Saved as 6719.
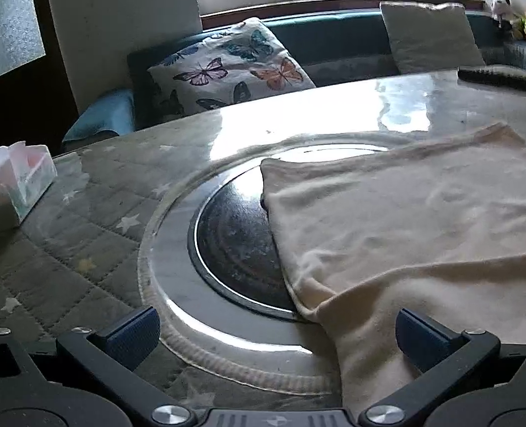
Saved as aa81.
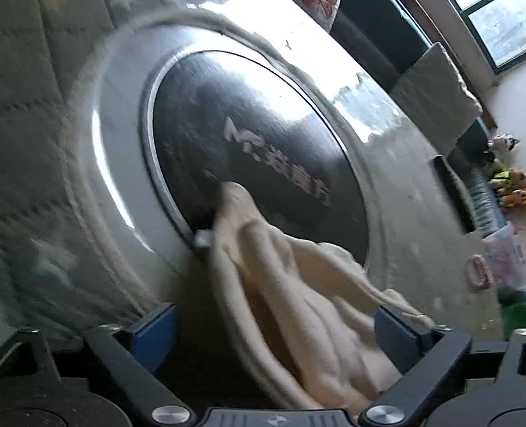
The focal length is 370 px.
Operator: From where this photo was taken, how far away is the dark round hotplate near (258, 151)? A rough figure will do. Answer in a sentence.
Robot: From the viewpoint of this photo, the dark round hotplate near (258, 151) is 0.27 m away.
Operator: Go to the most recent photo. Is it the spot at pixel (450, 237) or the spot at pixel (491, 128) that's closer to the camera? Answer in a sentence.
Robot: Comparing the spot at pixel (450, 237) with the spot at pixel (491, 128), the nearer to the camera is the spot at pixel (450, 237).
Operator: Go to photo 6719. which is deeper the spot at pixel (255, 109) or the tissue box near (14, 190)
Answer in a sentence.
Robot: Of the two, the spot at pixel (255, 109) and the tissue box near (14, 190), the farther is the spot at pixel (255, 109).
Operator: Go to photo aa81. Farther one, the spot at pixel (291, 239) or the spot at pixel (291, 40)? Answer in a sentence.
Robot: Of the two, the spot at pixel (291, 239) and the spot at pixel (291, 40), the farther is the spot at pixel (291, 40).
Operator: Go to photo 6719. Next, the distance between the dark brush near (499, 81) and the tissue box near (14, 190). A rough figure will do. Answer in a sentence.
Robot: In the real scene, the dark brush near (499, 81) and the tissue box near (14, 190) are separated by 0.75 m, point to point.
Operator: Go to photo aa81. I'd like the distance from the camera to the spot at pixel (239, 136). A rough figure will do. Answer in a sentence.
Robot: The spot at pixel (239, 136) has a depth from the camera of 0.26 m.
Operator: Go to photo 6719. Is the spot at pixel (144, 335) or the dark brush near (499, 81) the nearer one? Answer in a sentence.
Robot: Comparing how far the spot at pixel (144, 335) and the dark brush near (499, 81) are from the camera, the nearer is the spot at pixel (144, 335).
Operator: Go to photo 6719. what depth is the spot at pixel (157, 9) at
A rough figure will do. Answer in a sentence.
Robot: Measured from the camera, the spot at pixel (157, 9) is 1.61 m away.
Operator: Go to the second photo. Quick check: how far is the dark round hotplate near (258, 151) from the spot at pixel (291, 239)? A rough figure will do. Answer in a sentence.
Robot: Taking depth into account, the dark round hotplate near (258, 151) and the spot at pixel (291, 239) are 0.09 m apart.
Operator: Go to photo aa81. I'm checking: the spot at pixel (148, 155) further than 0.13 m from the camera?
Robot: yes
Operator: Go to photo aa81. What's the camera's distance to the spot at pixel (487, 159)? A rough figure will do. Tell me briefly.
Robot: The depth of the spot at pixel (487, 159) is 2.10 m.
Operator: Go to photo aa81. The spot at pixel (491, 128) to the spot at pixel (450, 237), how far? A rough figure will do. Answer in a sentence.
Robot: The Euclidean distance from the spot at pixel (491, 128) to the spot at pixel (450, 237) measures 2.40 m.
